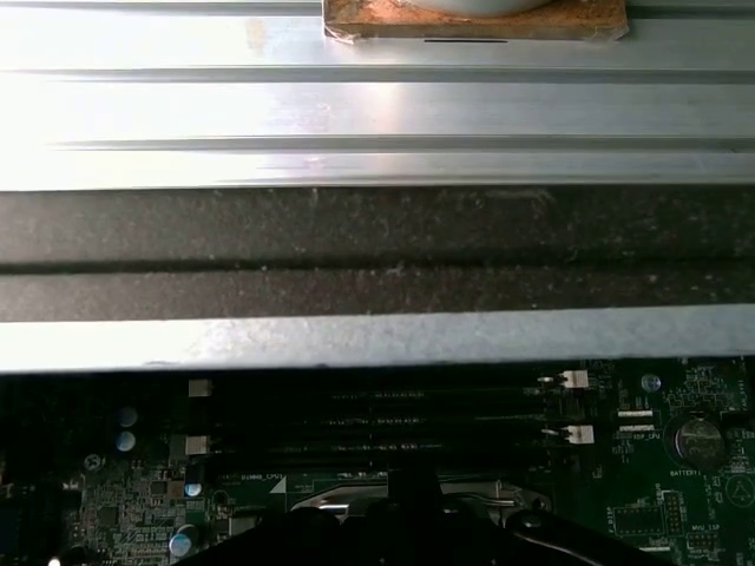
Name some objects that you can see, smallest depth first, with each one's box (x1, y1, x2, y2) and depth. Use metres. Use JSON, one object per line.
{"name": "white round object", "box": [169, 533, 193, 558], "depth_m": 0.171}
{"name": "white round object", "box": [184, 483, 202, 498], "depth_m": 0.175}
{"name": "white round object", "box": [116, 432, 136, 452], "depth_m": 0.178}
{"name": "white round object", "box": [117, 406, 138, 428], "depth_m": 0.181}
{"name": "green computer motherboard", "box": [67, 358, 755, 566], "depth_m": 0.189}
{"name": "wooden block", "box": [323, 0, 629, 41], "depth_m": 0.235}

